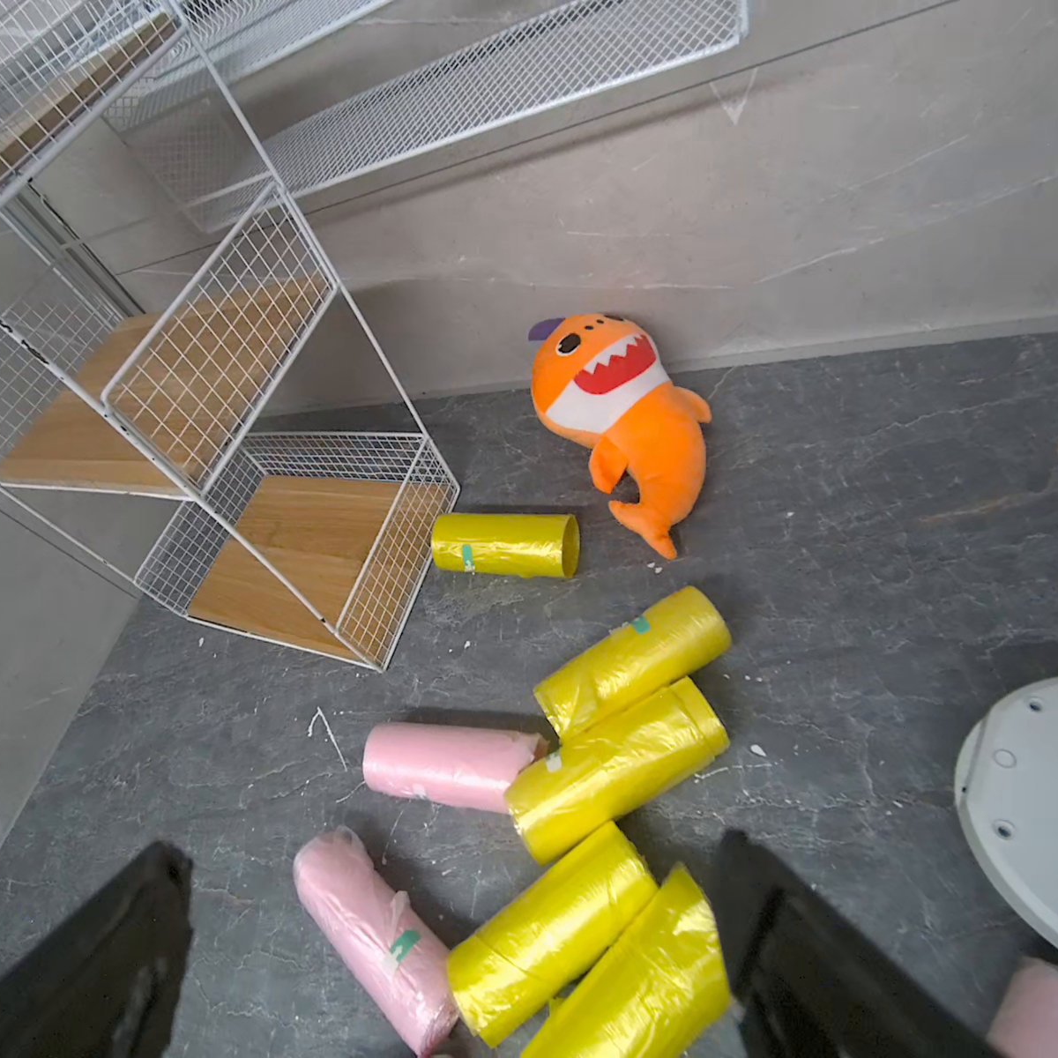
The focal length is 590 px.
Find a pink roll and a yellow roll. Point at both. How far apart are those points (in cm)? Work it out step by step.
Pink roll: at (368, 920), depth: about 38.5 cm
Yellow roll: at (532, 949), depth: about 34.3 cm
Gap in the image plane: about 10.3 cm
Depth gap = 38.5 - 34.3 = 4.2 cm
Total distance = sqrt(gap in the image plane^2 + depth gap^2) = sqrt(10.3^2 + 4.2^2) = 11.1 cm
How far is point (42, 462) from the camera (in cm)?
48.0
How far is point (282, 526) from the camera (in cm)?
69.7
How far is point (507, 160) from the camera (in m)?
0.505
